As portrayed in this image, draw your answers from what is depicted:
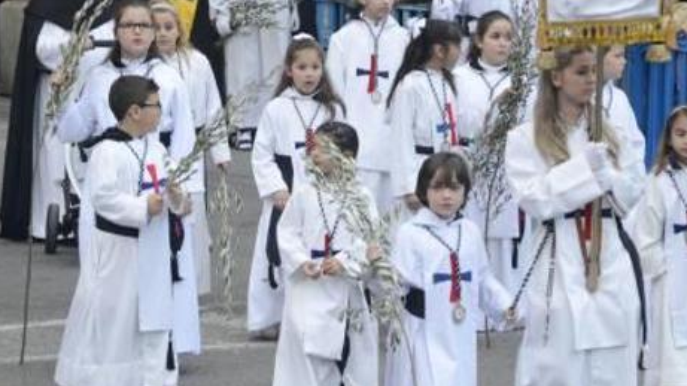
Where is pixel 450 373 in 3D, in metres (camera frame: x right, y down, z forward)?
(0.37, 0.63, 9.55)

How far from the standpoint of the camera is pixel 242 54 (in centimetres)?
2020

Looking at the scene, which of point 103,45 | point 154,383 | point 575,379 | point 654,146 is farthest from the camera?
point 654,146

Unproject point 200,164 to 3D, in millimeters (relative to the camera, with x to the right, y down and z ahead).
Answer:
(-684, -135, 13076)

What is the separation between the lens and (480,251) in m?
9.81

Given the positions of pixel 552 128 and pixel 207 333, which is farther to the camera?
pixel 207 333

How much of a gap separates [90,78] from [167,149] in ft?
2.84

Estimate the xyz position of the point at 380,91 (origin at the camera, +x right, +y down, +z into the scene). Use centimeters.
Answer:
(20, -53, 1438)

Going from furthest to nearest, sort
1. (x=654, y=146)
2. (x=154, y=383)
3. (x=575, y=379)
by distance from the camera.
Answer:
1. (x=654, y=146)
2. (x=154, y=383)
3. (x=575, y=379)

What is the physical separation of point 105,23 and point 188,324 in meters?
4.39

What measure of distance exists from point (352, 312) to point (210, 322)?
9.20 feet

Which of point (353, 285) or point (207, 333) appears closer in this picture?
point (353, 285)

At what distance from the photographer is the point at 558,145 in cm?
981

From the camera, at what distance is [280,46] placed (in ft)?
66.6

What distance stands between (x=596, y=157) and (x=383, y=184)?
4.36 meters

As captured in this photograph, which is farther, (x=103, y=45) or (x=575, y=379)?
(x=103, y=45)

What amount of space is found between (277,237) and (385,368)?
0.89 metres

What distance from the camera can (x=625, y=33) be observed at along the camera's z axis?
10.1 m

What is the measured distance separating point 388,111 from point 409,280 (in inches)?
146

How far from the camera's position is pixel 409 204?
504 inches

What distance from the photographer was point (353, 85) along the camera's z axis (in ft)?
47.2

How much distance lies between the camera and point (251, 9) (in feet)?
55.9

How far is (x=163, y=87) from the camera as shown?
41.9ft
